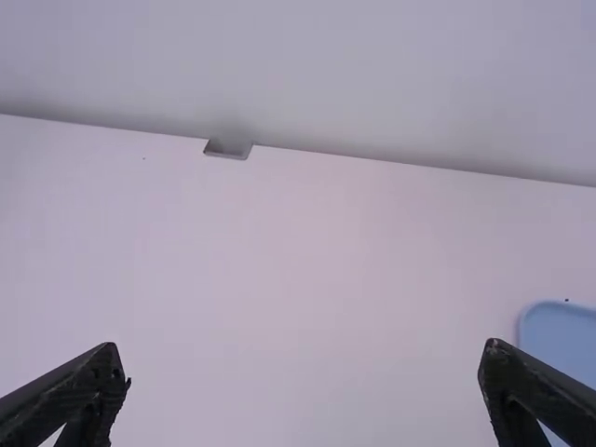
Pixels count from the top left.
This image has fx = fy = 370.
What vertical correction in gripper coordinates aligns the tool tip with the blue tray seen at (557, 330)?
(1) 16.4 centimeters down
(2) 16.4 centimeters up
(1) 16.4 centimeters down
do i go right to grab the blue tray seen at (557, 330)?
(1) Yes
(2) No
(1) Yes
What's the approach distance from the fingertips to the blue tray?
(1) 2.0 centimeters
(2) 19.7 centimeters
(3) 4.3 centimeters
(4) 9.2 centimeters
(2) 19.7 centimeters
